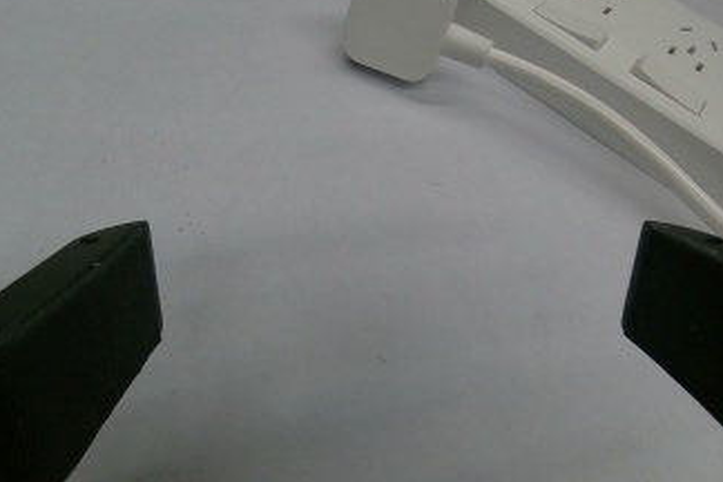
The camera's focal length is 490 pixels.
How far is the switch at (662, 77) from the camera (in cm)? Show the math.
Real size ≈ 3.0 cm
Endpoints: (639, 62), (704, 105)
Size in the image = √((704 − 639)² + (105 − 62)²) = 78 px
Depth = focal length × real size ÷ size in the image = 490 × 3.0 ÷ 78 = 18.8 cm
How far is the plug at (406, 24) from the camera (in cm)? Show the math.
Real size ≈ 5.3 cm
Endpoints: (352, 6), (489, 52)
Size in the image = √((489 − 352)² + (52 − 6)²) = 145 px
Depth = focal length × real size ÷ size in the image = 490 × 5.3 ÷ 145 = 17.9 cm
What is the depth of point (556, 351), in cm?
14.3
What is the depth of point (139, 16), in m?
0.181
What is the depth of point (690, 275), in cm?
7.8
